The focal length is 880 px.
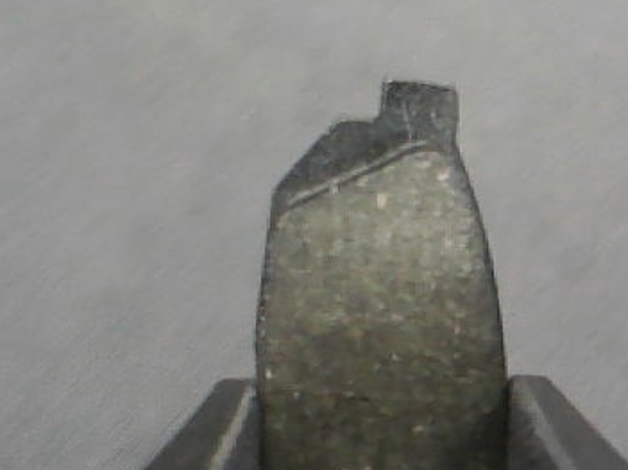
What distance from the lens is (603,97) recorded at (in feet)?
1.291

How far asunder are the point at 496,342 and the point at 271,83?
0.956 ft

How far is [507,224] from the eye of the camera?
0.355m

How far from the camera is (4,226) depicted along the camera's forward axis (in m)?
0.359

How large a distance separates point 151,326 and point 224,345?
2.8cm

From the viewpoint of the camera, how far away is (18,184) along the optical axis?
1.214 ft

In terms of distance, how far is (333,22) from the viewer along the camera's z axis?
421mm

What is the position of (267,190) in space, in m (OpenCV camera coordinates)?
(-0.019, -0.018, 0.365)

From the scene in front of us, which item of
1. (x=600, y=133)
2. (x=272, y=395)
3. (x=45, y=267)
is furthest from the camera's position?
(x=600, y=133)

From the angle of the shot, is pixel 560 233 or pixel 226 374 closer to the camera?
pixel 226 374

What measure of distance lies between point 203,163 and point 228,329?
0.080m

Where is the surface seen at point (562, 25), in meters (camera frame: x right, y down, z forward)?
(0.119, -0.101, 0.419)

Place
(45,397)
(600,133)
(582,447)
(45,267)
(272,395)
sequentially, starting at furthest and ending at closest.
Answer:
(600,133) → (45,267) → (45,397) → (272,395) → (582,447)

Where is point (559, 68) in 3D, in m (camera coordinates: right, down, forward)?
(0.113, -0.077, 0.404)

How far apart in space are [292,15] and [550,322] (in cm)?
19.5

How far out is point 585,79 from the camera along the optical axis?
400mm

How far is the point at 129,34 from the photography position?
1.375 feet

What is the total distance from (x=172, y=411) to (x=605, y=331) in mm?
159

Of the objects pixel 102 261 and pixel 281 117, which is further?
pixel 281 117

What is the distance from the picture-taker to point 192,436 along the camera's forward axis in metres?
0.107

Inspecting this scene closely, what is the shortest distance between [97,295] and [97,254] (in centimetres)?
1.8

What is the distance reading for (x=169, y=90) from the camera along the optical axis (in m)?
0.398

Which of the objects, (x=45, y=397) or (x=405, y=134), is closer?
(x=405, y=134)
